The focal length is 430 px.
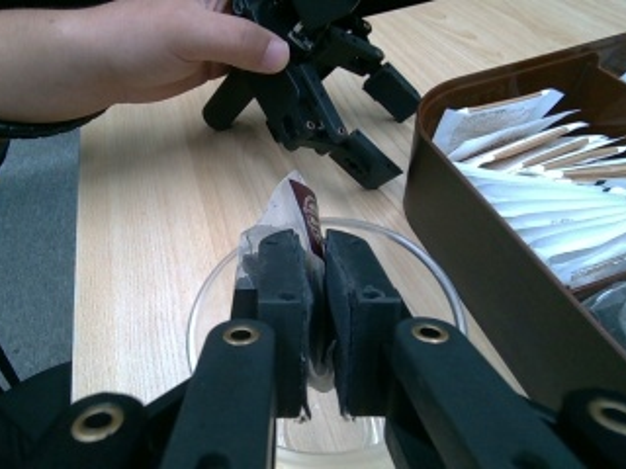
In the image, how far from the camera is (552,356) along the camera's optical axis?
0.162m

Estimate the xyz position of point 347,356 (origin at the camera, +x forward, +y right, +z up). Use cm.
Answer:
(7.9, 0.6, -2.2)

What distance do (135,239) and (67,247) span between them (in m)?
1.014

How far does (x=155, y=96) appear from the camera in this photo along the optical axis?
0.842 feet

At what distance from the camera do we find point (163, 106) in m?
0.348

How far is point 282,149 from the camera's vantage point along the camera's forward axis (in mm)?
302

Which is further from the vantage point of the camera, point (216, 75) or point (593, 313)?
point (216, 75)

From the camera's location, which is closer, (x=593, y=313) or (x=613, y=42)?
(x=593, y=313)

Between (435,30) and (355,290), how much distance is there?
0.397 m

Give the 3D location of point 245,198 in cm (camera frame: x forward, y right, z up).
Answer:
(27.2, -4.4, 2.3)

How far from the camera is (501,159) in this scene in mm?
232

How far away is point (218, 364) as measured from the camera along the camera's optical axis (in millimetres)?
61

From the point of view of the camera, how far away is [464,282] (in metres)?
0.209

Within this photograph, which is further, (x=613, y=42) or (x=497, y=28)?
(x=497, y=28)

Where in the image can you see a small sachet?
(302, 208)

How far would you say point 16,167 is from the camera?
1.332m

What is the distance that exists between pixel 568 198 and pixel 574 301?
61 mm

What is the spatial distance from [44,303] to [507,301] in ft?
3.603
